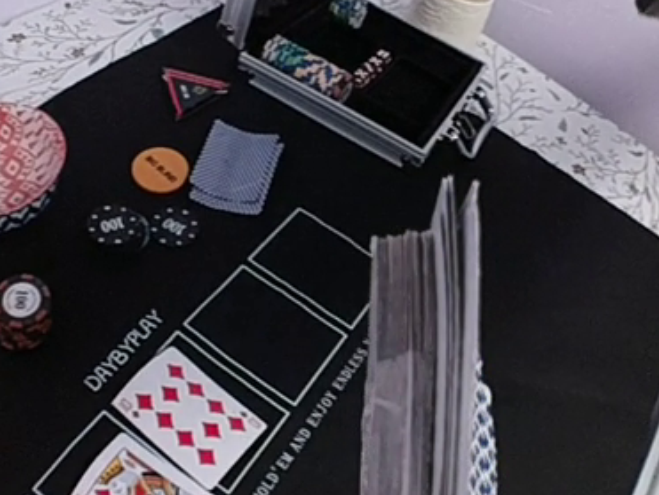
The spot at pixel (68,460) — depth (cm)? 34 centimeters.
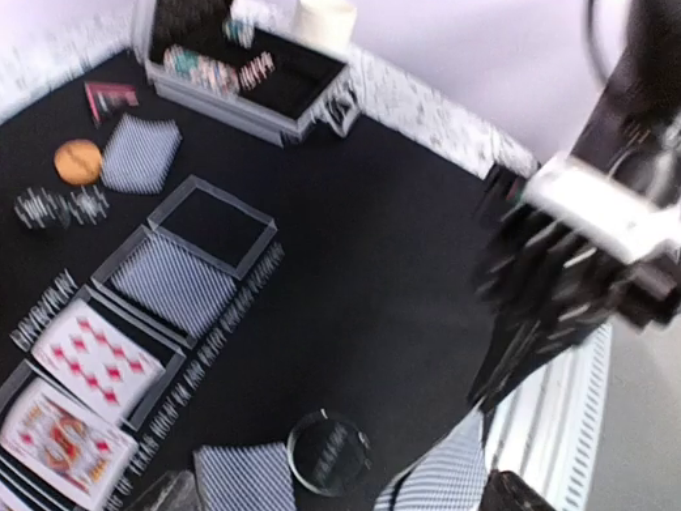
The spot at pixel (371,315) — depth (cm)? 39 centimeters.
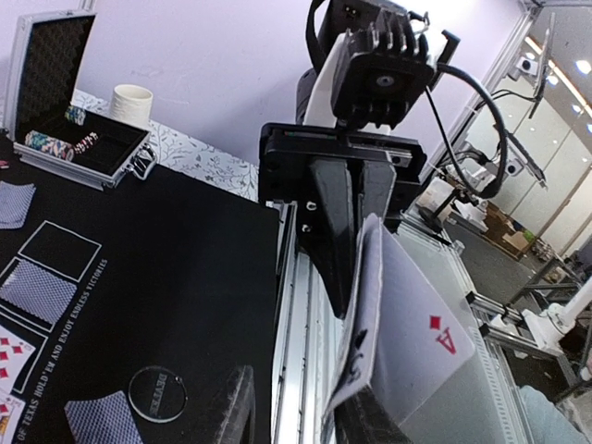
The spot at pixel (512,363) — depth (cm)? 58 centimeters.
